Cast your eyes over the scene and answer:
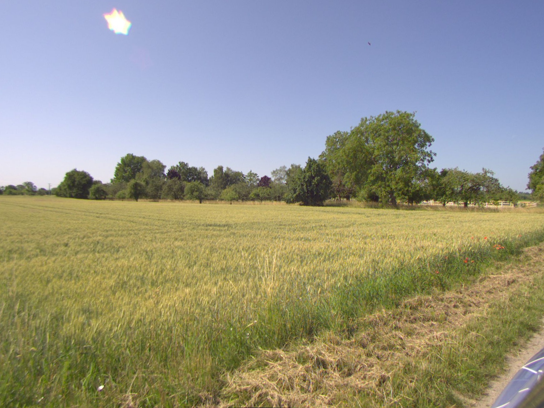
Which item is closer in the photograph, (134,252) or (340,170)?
(134,252)

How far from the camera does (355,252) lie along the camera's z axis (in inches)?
281

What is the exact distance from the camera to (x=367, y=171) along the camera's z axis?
182 ft

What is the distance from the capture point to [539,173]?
226ft

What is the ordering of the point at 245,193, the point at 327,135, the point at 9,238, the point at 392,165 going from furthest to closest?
the point at 245,193, the point at 327,135, the point at 392,165, the point at 9,238

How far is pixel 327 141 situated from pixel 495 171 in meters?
33.4

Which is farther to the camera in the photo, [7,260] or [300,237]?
[300,237]

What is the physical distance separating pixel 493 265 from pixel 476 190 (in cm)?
4173

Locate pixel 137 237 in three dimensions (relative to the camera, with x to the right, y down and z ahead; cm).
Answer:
(-456, 108, 1131)

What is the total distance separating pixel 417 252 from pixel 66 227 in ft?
43.8

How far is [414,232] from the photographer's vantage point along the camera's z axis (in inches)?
486

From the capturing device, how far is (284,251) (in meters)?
7.36

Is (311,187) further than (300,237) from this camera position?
Yes

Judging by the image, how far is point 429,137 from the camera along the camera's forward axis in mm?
49386

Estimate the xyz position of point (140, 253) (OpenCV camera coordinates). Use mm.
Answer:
(-3337, 1202, 8508)

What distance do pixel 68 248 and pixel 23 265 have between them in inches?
80.1

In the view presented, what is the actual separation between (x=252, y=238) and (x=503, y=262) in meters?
6.89

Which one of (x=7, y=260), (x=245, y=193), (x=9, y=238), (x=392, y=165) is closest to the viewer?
(x=7, y=260)

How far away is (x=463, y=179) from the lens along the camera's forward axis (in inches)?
1749

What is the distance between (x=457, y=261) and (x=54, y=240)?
1057cm

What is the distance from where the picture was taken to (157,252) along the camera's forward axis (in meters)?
8.05

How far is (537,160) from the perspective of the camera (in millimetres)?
67480

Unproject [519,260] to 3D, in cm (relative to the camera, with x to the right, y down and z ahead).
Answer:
(612, 135, 857)
